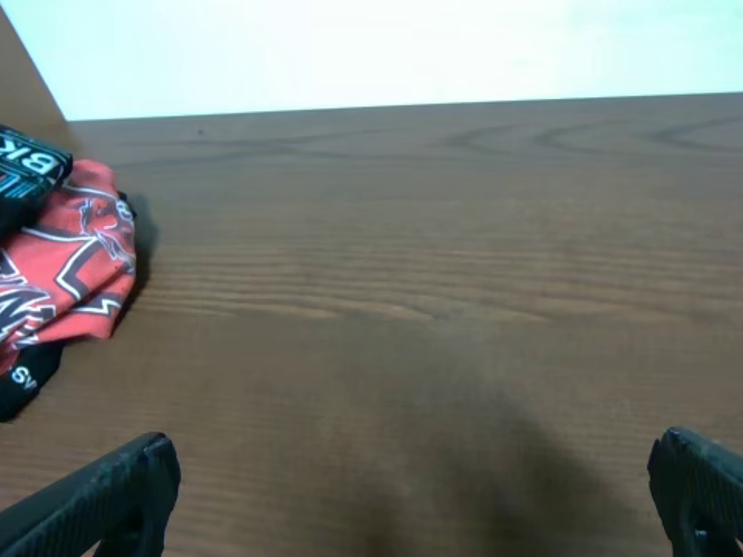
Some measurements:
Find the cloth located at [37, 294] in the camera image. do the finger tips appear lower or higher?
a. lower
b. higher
a
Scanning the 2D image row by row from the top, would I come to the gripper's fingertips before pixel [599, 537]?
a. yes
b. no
a
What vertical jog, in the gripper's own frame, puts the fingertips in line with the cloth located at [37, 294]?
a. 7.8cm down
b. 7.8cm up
a
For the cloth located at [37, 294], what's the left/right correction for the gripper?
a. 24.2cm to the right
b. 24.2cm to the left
b
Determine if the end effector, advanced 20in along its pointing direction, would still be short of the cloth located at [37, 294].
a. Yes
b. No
b
